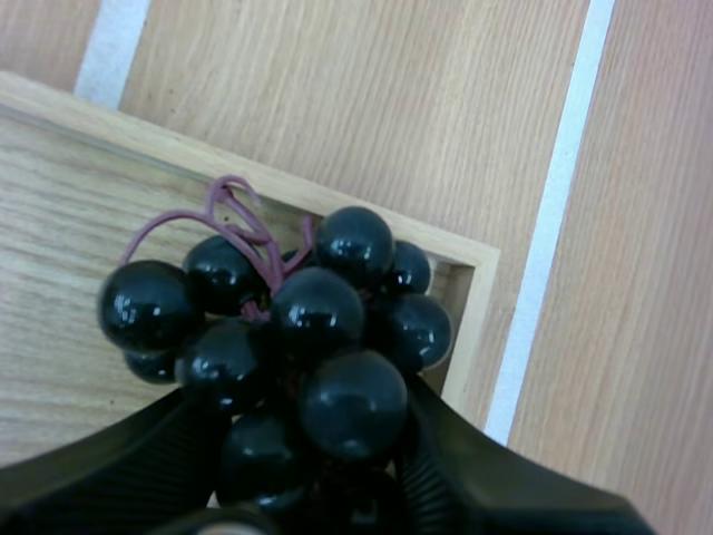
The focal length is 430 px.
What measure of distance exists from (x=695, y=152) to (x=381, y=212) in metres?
0.164

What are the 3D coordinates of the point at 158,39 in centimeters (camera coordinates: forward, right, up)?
(13.0, -6.1, 7.1)

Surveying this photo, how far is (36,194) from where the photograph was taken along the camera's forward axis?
0.376 feet

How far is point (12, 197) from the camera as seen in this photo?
0.371 ft

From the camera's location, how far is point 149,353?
9.2 centimetres

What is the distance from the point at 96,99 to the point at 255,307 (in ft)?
0.270

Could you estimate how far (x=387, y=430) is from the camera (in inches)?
3.20

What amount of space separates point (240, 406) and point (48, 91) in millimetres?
87

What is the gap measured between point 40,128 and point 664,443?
0.873 ft

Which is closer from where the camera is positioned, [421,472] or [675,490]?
[421,472]

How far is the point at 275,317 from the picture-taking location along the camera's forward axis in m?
0.089

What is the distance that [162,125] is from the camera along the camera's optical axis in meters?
0.131

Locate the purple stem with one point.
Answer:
(228, 223)

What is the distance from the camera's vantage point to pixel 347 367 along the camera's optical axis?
0.082m

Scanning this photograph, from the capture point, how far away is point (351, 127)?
0.148 meters

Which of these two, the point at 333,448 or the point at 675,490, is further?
the point at 675,490

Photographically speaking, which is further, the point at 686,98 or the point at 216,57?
the point at 686,98

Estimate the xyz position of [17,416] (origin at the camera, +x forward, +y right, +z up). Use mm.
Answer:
(116, -92, -39)
